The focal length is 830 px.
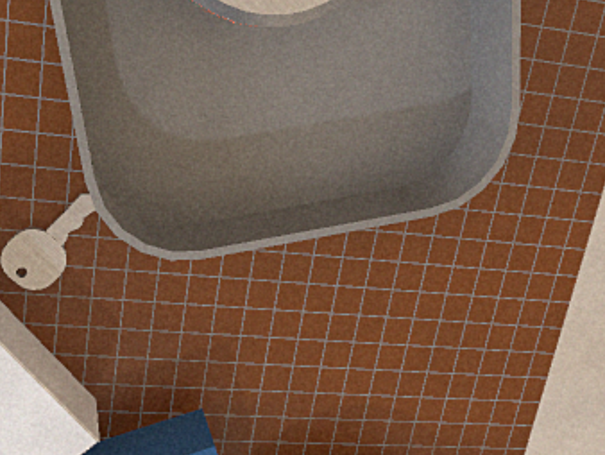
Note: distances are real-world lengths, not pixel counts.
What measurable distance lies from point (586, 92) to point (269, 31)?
0.13 meters

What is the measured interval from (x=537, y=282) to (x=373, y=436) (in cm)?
9.8

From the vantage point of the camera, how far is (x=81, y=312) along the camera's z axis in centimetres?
31.5

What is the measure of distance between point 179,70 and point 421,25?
9.1cm

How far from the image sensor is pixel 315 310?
1.124ft

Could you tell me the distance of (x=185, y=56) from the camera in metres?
0.30

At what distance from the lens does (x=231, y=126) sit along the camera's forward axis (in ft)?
1.01

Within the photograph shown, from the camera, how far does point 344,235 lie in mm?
336

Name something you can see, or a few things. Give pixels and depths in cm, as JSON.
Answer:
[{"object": "tray", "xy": [290, 99], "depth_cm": 31.1}, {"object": "key", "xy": [43, 248], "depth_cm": 30.1}]

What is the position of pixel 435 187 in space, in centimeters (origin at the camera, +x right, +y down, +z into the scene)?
(5.0, -1.5, 32.3)

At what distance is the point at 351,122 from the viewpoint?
0.32 m

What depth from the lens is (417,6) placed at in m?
0.31

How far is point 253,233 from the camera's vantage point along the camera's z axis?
0.30 metres

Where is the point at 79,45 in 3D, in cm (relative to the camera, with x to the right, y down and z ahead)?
(-7.7, -6.2, 28.5)
